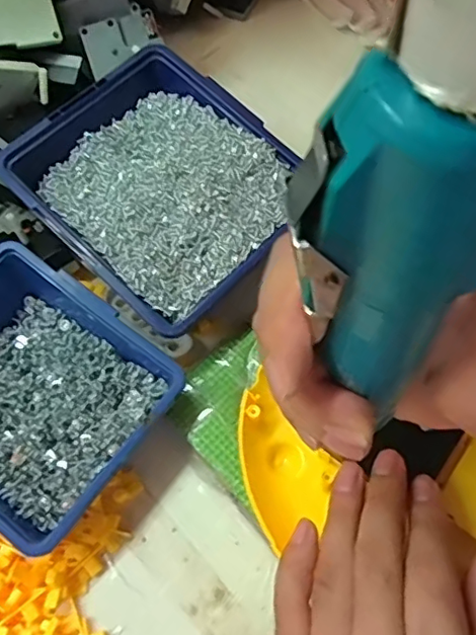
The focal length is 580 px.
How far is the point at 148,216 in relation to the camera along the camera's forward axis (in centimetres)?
35.0

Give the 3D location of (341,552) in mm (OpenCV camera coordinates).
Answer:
(46, 105, 261)

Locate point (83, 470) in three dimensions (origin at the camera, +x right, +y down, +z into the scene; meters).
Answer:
(-0.084, 0.083, 0.316)

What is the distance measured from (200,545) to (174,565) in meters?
0.017

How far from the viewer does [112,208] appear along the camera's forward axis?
35.3 cm

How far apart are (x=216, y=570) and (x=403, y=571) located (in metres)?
0.111

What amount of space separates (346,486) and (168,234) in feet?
0.572

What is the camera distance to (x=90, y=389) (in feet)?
1.110

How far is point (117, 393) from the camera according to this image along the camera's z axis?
33.8 centimetres

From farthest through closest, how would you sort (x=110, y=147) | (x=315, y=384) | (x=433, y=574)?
1. (x=110, y=147)
2. (x=433, y=574)
3. (x=315, y=384)

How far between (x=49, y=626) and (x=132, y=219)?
227 millimetres

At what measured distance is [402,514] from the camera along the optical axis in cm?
26.1

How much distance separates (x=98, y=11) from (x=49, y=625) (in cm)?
39.9

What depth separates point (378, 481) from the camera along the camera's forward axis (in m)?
0.273

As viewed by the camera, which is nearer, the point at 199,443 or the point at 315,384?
the point at 315,384

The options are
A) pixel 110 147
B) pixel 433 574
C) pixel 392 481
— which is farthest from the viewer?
pixel 110 147

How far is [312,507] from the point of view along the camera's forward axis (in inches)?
11.21

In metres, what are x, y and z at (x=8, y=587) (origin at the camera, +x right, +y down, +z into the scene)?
(-0.120, 0.141, 0.304)

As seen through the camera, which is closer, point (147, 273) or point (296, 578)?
point (296, 578)

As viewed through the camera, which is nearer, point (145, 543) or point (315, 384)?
point (315, 384)

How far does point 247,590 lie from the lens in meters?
0.312

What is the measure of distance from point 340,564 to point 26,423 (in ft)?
0.619

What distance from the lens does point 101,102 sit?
38.0 centimetres
